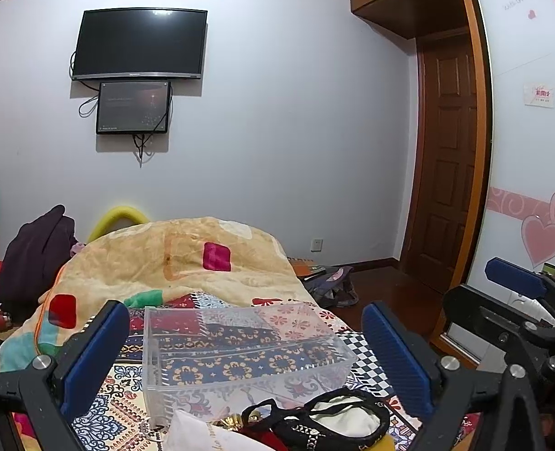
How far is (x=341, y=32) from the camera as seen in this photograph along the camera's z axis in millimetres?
1643

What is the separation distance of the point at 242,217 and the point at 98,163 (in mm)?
915

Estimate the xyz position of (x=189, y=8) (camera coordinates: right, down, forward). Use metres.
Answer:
(-0.473, -1.280, 1.220)

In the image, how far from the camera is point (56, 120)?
109.6 centimetres

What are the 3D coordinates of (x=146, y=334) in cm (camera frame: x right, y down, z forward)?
(-15.7, 13.4, 29.5)

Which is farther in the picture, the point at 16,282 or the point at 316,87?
the point at 316,87

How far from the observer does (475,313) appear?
9.8 centimetres

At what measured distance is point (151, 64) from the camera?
1.178 metres

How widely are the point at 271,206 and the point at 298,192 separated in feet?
0.674

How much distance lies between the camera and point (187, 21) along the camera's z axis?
117.5cm

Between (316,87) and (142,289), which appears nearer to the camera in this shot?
(142,289)

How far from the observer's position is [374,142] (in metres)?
1.985

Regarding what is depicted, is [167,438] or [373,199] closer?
[167,438]

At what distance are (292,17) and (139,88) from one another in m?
1.098

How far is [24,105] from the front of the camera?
3.178 feet

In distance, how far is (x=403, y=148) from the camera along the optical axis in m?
2.134

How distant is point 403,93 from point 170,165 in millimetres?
1913

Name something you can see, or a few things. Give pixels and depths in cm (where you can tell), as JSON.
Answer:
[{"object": "clear plastic box", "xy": [241, 348]}, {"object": "peach quilt", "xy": [173, 257], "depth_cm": 74.2}, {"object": "bed", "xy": [365, 367], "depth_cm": 40.3}]
